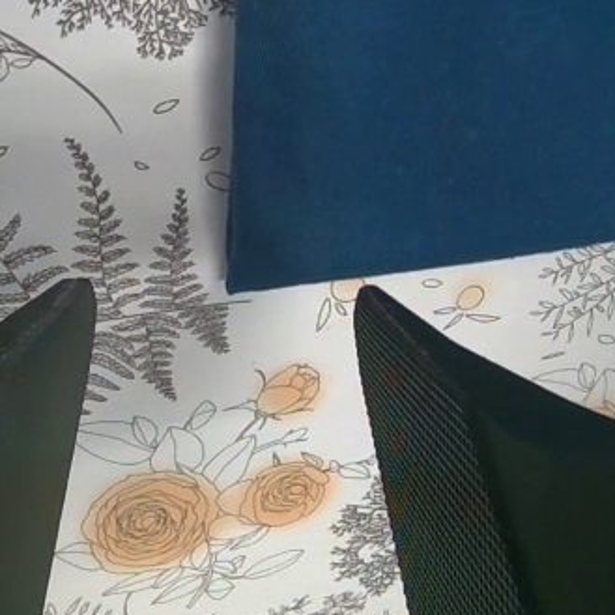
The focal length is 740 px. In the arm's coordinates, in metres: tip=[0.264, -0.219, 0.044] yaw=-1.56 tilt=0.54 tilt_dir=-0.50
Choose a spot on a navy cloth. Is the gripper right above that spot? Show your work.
Navy cloth: at (535, 23)
Going straight down, the gripper lands at: (184, 238)
Gap right in the image ≈ 0.077 m
Gap up in the image ≈ 0.050 m
Image right, in the arm's axes = (cos(yaw), sin(yaw)) = (cos(-1.56), sin(-1.56)) = (0.011, -1.000)
Image up, in the arm's axes = (-sin(yaw), cos(yaw)) = (1.000, 0.011)
Move = gap right · image right + gap up · image up = 0.077 · (0.011, -1.000) + 0.050 · (1.000, 0.011) = (0.051, -0.076) m
New position = tip + move = (0.264, -0.219) + (0.051, -0.076) = (0.315, -0.295) m
Length of the move = √(0.051² + (-0.076)²) = 0.092 m
Lined up (within 0.02 m)? 0.092 ≥ 0.02, so no
